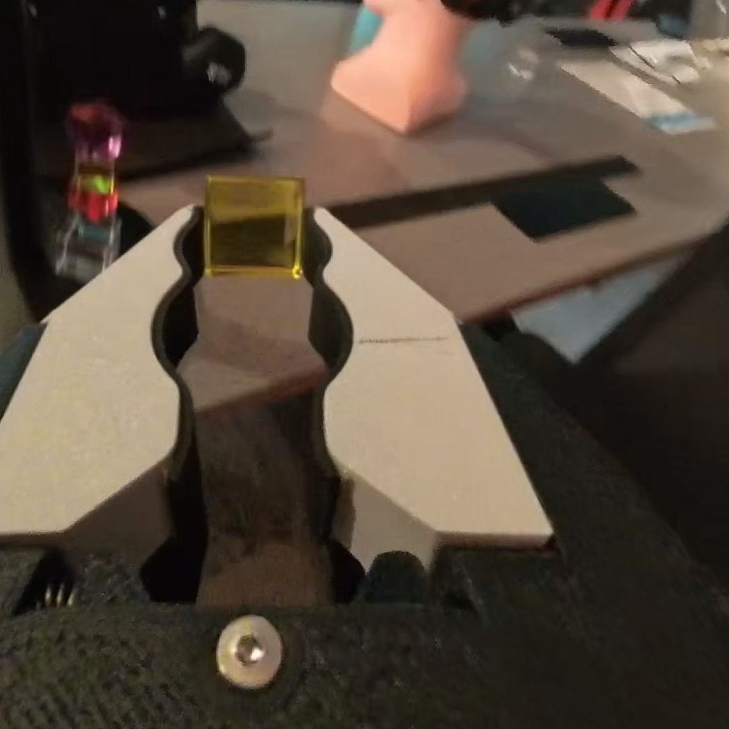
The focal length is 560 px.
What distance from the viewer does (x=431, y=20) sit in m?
0.706

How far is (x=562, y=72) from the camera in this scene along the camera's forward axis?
121.1 cm

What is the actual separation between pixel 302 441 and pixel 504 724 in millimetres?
1213

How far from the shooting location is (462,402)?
86mm

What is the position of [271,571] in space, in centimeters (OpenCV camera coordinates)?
(-18.1, 35.7, 107.4)

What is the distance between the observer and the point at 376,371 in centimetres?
8.9

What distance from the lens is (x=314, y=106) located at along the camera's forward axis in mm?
757

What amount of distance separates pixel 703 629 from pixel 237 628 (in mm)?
46

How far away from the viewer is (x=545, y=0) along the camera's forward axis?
352.7 centimetres

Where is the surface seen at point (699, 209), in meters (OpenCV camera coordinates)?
(0.499, -0.254, 0.950)

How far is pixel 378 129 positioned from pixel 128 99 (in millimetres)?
362

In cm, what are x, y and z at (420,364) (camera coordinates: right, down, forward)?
(0.7, -0.1, 9.1)

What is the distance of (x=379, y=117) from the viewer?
0.787 metres

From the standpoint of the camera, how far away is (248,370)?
0.455 m

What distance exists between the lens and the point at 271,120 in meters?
0.695
